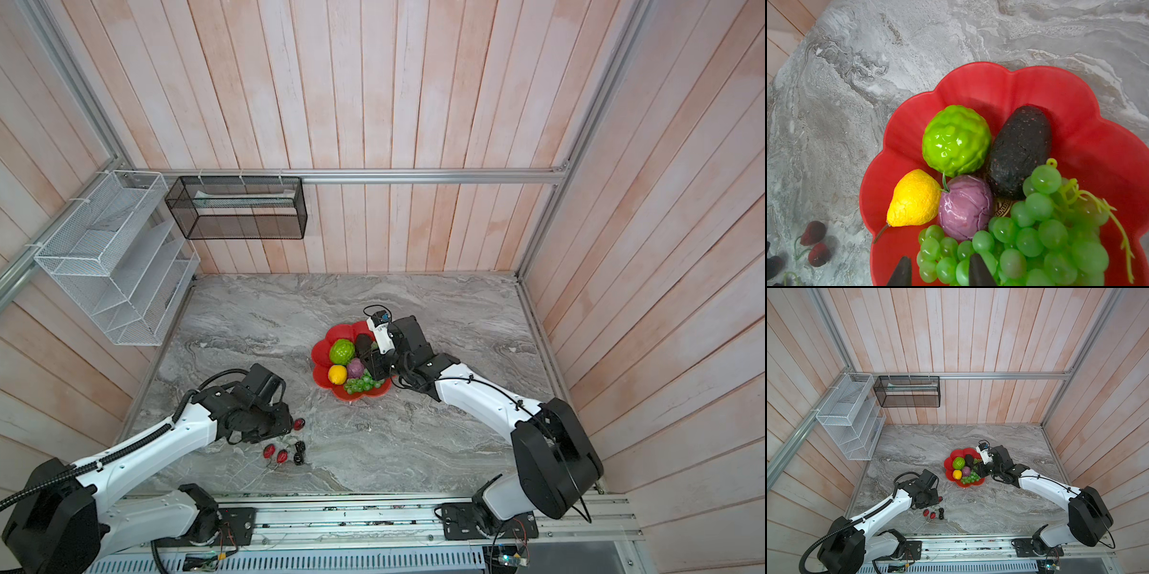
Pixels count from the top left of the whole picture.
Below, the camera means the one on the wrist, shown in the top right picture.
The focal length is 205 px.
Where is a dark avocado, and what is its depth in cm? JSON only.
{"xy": [1020, 152], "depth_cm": 17.5}
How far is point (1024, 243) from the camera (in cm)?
14.7
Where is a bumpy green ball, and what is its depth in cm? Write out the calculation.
Pixel: (956, 141)
Opposite edges: (939, 172), (974, 111)
Span in pixels = sqrt((974 - 939)**2 + (172 - 111)**2) = 70 px
Real span ~ 6.4 cm
Distance = focal length * real span / span in pixels = 205 * 6.4 / 70 = 18.7 cm
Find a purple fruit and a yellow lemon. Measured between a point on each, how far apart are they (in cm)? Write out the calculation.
Purple fruit: at (964, 213), depth ~ 17.7 cm
Yellow lemon: at (914, 202), depth ~ 19.9 cm
Gap across the image ~ 4.7 cm
Depth gap = 19.9 - 17.7 = 2.2 cm
Total distance = sqrt(gap across the image**2 + depth gap**2) = sqrt(4.7**2 + 2.2**2) = 5.2 cm
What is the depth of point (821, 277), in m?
0.267
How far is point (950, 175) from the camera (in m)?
0.211
